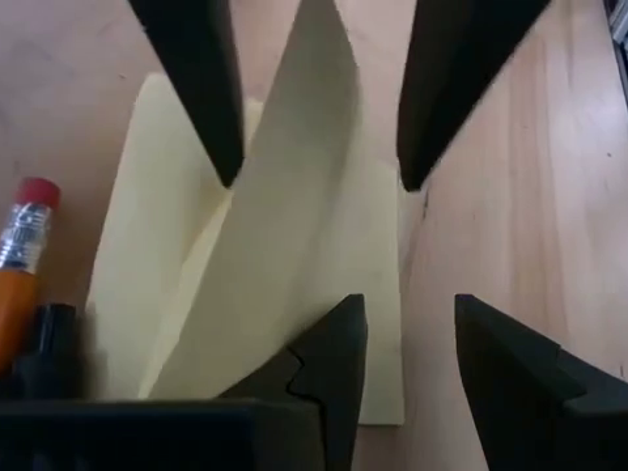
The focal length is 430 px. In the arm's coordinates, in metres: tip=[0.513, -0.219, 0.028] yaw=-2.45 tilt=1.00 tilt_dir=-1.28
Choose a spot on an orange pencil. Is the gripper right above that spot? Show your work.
Orange pencil: at (5, 305)
Where the gripper would land: (385, 327)
Error right in the picture ≈ -0.084 m
Error up in the picture ≈ -0.009 m (measured parallel to the ground, though from here the point appears above the landing spot)
Picture right, in the arm's axes = (cos(yaw), sin(yaw)) = (cos(-2.45), sin(-2.45)) = (-0.770, -0.638)
Picture up, in the arm's axes = (-sin(yaw), cos(yaw)) = (0.638, -0.770)
Move = error right × picture right + error up × picture up = -0.084 × (-0.770, -0.638) + (-0.009) × (0.638, -0.770) = (0.059, 0.061) m
New position = tip + move = (0.513, -0.219) + (0.059, 0.061) = (0.572, -0.158) m
Distance to move = √(0.059² + 0.061²) = 0.085 m
Lined up (within 0.02 m)? 0.085 ≥ 0.02, so no
